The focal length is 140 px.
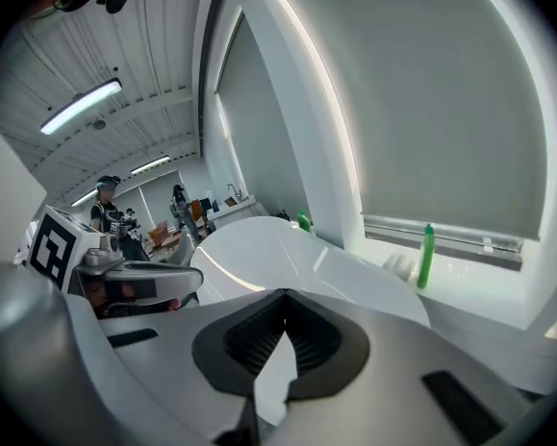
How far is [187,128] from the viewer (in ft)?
8.859

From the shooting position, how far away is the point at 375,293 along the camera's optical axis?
44.9 cm

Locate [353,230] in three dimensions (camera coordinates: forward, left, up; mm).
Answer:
(679, -377, -37)

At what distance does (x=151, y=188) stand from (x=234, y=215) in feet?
14.717

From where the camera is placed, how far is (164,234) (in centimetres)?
366.8

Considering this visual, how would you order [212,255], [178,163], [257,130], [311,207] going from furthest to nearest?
[178,163] → [257,130] → [212,255] → [311,207]

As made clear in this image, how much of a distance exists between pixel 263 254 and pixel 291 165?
69.4 centimetres

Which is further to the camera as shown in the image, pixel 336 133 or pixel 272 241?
pixel 272 241

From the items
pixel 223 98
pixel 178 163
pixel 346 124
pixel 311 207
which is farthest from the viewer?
pixel 178 163

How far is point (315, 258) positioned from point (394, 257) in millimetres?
396

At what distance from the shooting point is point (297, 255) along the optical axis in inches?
36.17

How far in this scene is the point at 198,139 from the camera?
122.98 inches

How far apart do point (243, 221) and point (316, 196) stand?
663mm

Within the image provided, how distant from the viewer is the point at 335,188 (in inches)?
22.82

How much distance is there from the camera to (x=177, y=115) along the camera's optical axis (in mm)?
2115

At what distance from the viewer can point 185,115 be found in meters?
2.230

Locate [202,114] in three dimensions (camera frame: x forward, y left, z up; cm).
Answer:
(223.7, 148.2, 206.8)

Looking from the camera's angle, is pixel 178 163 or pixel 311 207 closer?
pixel 311 207

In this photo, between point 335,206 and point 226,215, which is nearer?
point 335,206

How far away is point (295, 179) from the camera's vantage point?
3.403 ft

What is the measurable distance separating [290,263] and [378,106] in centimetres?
100.7

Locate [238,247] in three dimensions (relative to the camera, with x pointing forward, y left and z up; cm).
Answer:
(107.7, 30.7, -18.6)

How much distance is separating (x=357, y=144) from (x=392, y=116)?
0.639 ft
